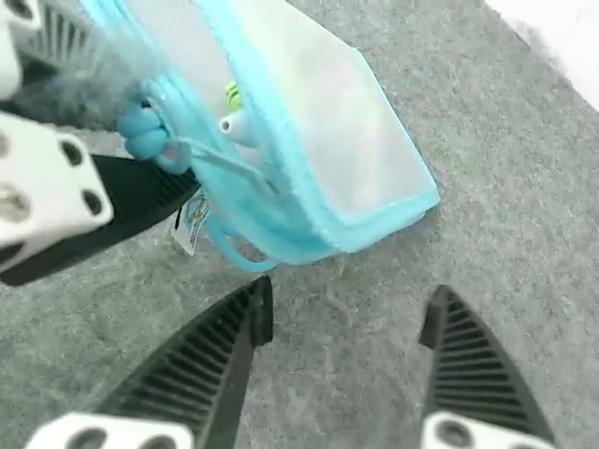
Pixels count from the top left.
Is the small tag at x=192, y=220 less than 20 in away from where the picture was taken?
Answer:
Yep
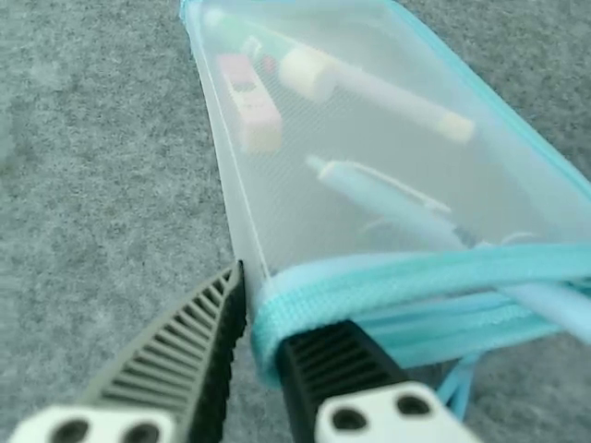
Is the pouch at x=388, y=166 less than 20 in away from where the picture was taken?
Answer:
Yep
